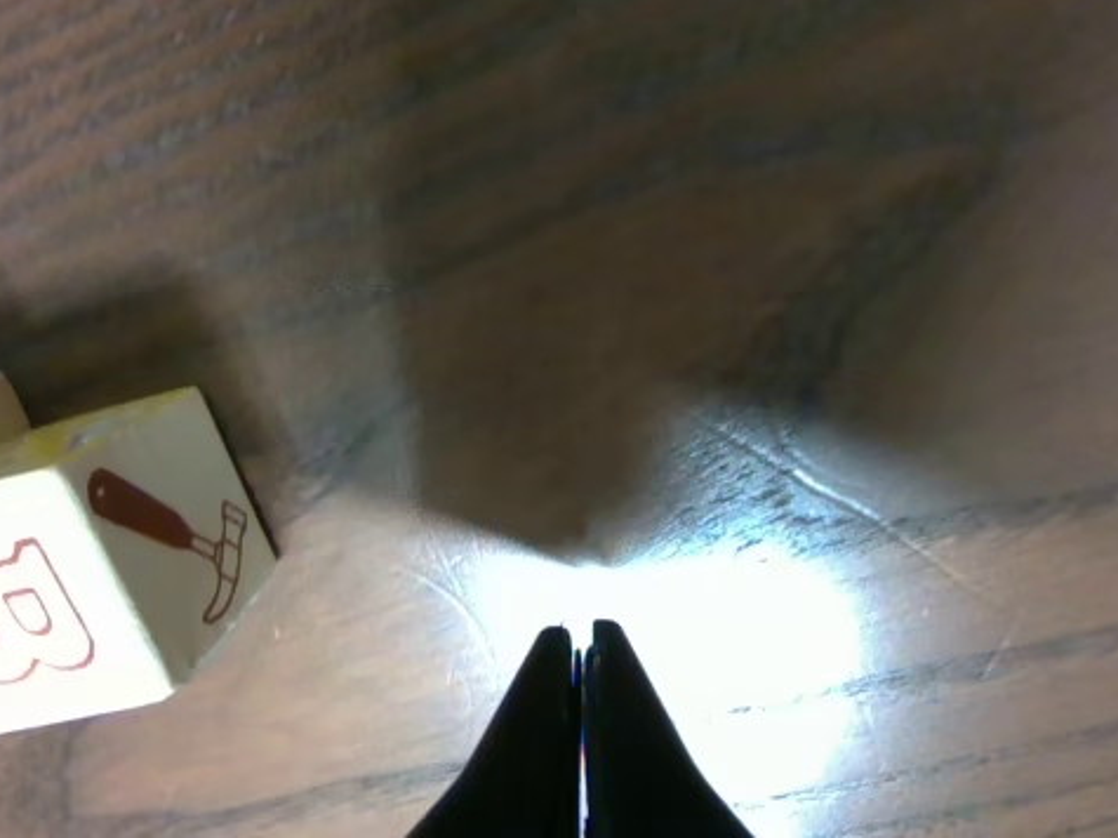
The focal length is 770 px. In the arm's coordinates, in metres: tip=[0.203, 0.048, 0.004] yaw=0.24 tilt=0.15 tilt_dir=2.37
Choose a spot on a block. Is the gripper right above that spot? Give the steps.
Block: at (67, 566)
Spot straight below the gripper: (580, 607)
Offset right in the picture ≈ -0.054 m
Offset up in the picture ≈ 0.020 m
Picture right, in the arm's axes = (cos(yaw), sin(yaw)) = (cos(0.24), sin(0.24)) = (0.971, 0.238)
Picture up, in the arm's axes = (-sin(yaw), cos(yaw)) = (-0.238, 0.971)
Move = offset right · picture right + offset up · picture up = -0.054 · (0.971, 0.238) + 0.020 · (-0.238, 0.971) = (-0.057, 0.007) m
New position = tip + move = (0.203, 0.048) + (-0.057, 0.007) = (0.146, 0.055) m
Length of the move = √((-0.057)² + 0.007²) = 0.057 m
Lined up (within 0.02 m)? 0.057 ≥ 0.02, so no
